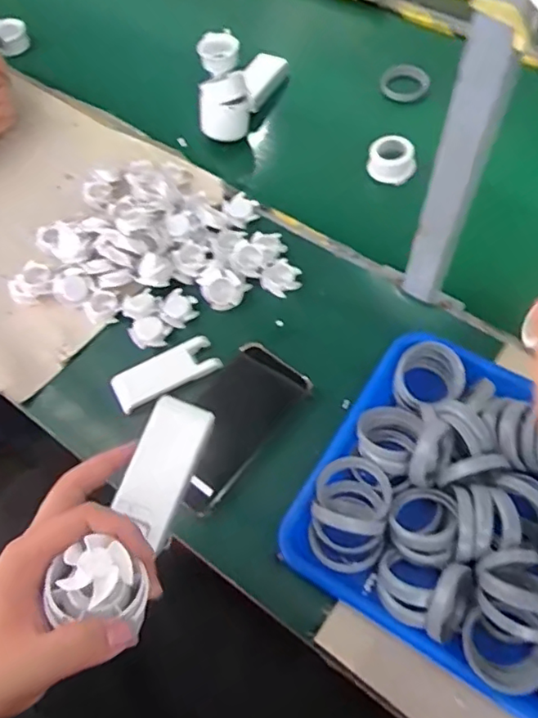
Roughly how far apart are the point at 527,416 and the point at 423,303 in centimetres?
16.3

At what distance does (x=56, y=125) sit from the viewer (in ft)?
2.532

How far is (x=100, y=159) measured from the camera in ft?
2.352

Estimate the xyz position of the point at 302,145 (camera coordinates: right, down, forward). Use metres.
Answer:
(0.057, -0.367, 0.983)

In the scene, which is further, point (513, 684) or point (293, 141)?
point (293, 141)

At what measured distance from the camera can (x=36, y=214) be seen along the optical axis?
71.3 centimetres

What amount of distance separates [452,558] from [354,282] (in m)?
0.294

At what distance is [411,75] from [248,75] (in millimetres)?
224

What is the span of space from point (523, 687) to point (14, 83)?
0.890m

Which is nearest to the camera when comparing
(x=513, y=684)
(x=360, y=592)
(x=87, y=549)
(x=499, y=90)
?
(x=87, y=549)

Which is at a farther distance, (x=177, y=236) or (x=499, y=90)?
(x=177, y=236)

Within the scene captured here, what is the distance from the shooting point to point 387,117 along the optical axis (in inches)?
35.83

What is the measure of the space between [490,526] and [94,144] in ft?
2.122

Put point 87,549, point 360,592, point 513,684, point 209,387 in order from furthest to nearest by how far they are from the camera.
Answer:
point 209,387
point 360,592
point 513,684
point 87,549

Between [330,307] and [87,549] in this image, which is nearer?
[87,549]

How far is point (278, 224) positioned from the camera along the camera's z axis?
0.653 metres

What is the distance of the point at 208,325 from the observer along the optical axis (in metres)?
0.604

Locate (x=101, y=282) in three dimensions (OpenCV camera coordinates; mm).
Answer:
(-182, -83, 622)

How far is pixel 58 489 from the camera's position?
378 millimetres

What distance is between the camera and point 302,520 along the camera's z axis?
1.576ft

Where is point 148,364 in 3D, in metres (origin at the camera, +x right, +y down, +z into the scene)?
(-0.122, 0.005, 0.578)

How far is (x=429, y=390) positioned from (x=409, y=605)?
20.3 centimetres

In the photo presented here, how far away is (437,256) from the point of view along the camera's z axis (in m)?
0.526
